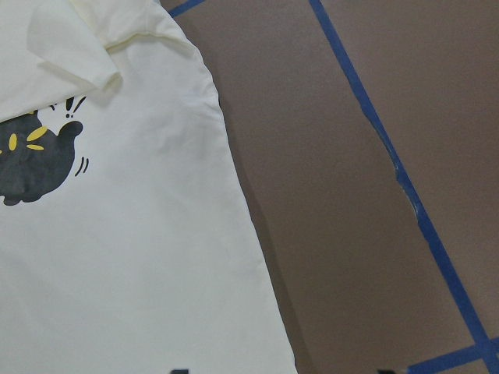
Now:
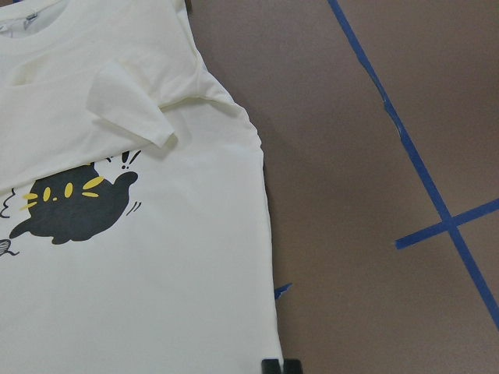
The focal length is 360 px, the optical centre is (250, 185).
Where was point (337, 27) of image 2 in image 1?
[332, 60]
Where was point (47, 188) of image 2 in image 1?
out of view
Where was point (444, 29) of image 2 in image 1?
[477, 62]
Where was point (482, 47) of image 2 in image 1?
out of view
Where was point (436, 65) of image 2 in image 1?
[465, 113]
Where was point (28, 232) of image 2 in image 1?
out of view
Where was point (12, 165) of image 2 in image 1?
out of view
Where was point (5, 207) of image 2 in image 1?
out of view
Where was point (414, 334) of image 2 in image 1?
out of view
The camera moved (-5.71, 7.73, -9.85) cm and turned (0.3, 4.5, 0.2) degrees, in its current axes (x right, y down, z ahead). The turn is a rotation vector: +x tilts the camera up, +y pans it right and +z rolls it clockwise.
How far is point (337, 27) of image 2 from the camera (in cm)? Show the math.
In image 1: (332, 60)
Lens distortion: small
Corrected for the turn = (332, 60) rotated by (-0.3, -4.5, -0.2) degrees = (302, 64)
Disparity in y = 64 - 27 = 37 px
Pixels from centre = 64 - 185 = -121 px
Depth = (focal length * move down - pixels from centre * move ahead) / disparity = (360 * 7.73 - (-121) * (-9.85)) / 37 = (2782.8 - 1191.85) / 37 = 1590.95 / 37 = 43.0 cm
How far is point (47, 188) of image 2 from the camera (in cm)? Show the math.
In image 1: out of view, so can't triangulate
Depth by eye: about 45.5 cm
